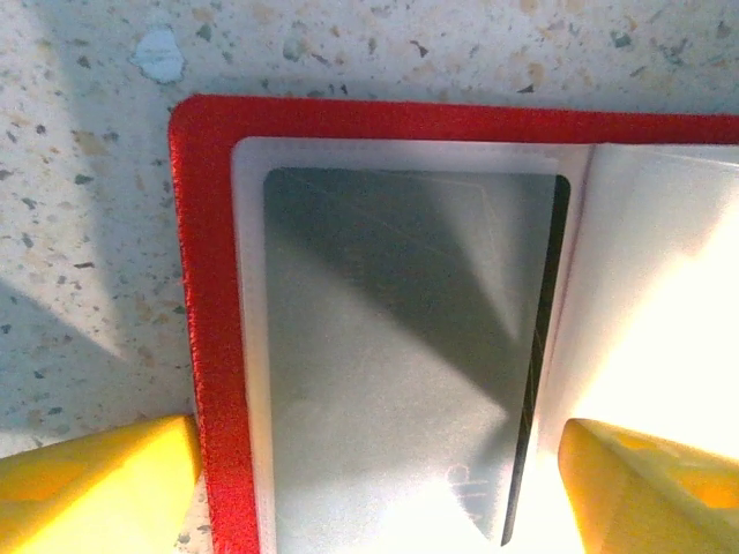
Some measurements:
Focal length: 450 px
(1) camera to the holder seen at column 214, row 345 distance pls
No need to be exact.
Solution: 0.08 meters
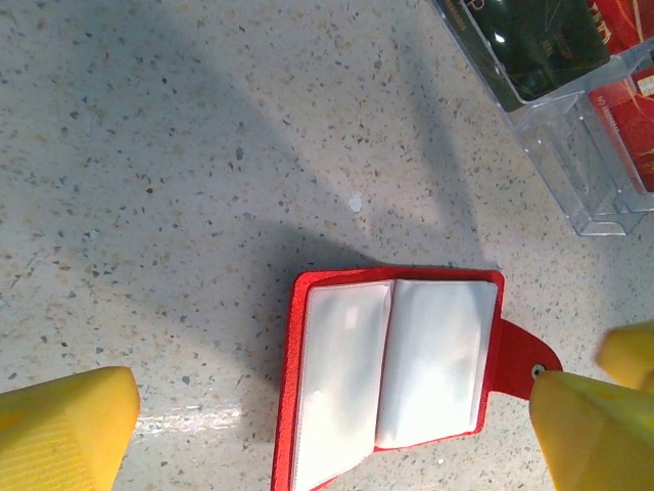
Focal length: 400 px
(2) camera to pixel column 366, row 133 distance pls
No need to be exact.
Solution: 0.20 meters
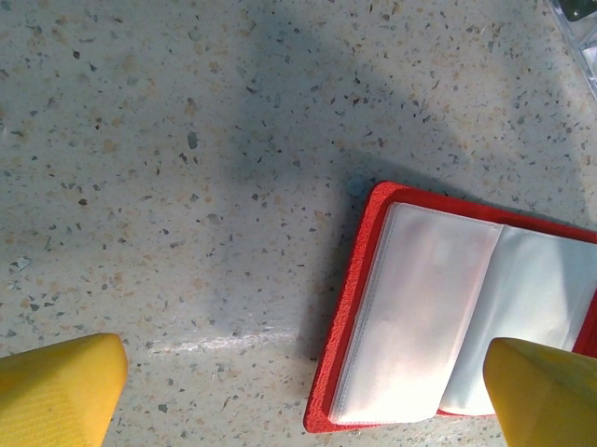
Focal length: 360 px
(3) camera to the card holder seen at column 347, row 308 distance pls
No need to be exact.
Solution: 0.14 meters
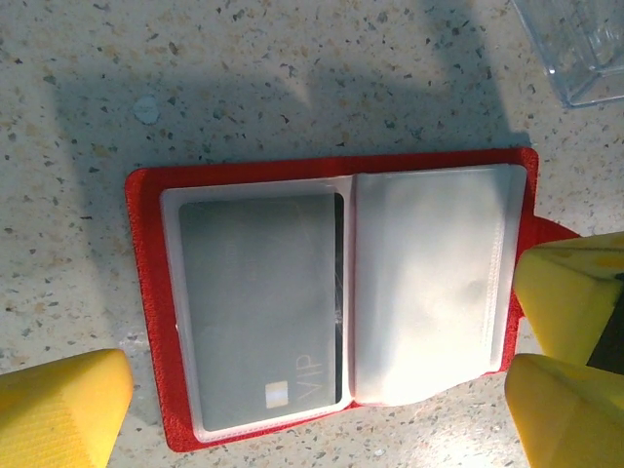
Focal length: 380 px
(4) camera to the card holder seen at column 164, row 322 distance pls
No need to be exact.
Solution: 0.13 meters
